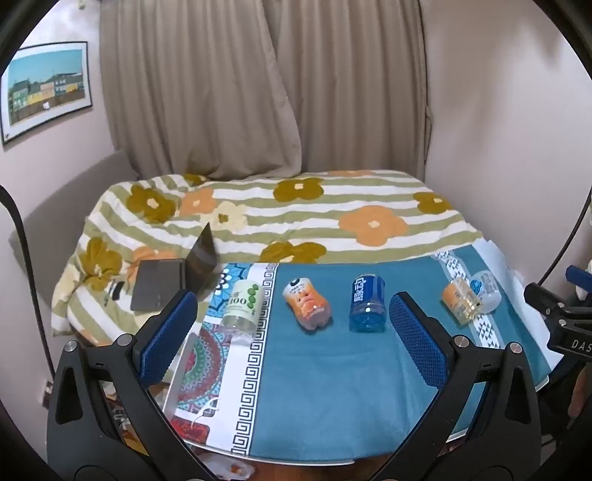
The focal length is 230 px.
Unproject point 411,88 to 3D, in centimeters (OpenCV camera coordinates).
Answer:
(76.6, -89.9, 114.2)

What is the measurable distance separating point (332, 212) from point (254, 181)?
53.0 centimetres

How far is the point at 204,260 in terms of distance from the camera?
2.581 feet

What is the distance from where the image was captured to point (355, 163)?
147.4 centimetres

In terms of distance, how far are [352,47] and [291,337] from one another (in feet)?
4.799

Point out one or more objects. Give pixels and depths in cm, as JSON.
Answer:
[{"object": "tabletop", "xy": [333, 389], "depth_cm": 27.3}, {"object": "bed", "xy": [296, 215], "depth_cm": 100.8}, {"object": "laptop", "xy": [174, 276], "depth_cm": 75.9}]

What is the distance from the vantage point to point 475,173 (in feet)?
2.822

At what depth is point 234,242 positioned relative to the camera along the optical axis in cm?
90.4

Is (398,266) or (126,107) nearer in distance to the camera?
(398,266)

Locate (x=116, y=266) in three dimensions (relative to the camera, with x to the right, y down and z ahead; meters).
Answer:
(-0.741, 0.170, 0.724)

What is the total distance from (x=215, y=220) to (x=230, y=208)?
112mm

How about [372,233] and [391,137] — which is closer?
[372,233]

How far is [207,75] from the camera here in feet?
3.582

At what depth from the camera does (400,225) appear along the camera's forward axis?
0.879 m

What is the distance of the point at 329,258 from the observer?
778mm

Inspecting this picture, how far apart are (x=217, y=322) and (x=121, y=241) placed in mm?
777

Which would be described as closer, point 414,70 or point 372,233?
point 372,233

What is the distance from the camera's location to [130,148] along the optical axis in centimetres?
124.4
